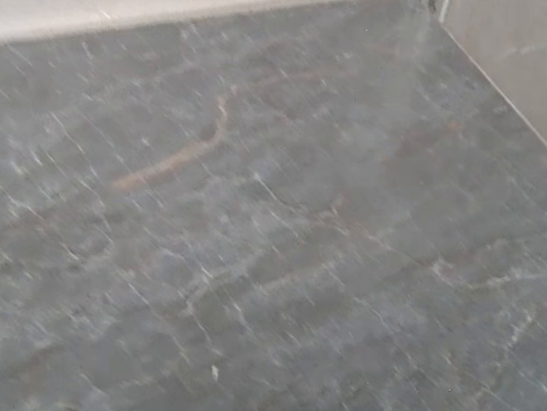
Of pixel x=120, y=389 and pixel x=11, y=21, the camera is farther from pixel x=11, y=21.
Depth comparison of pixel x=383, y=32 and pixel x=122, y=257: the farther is pixel x=383, y=32.
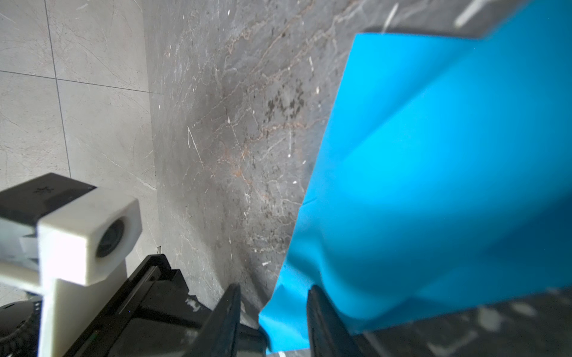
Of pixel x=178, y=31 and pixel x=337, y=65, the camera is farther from pixel x=178, y=31.
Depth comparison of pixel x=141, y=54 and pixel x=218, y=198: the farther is pixel x=141, y=54.
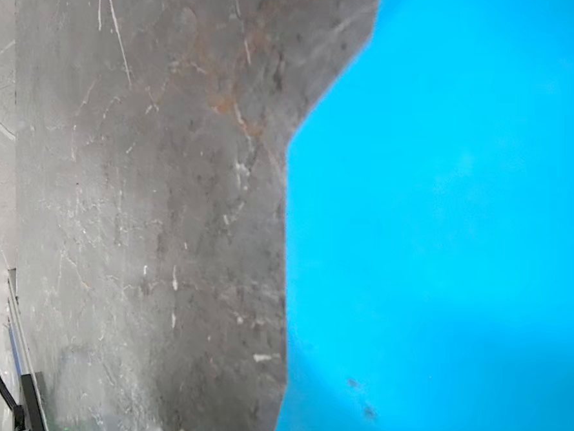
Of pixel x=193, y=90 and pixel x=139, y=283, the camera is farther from pixel x=139, y=283.
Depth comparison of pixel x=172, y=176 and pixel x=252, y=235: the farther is pixel x=172, y=176.
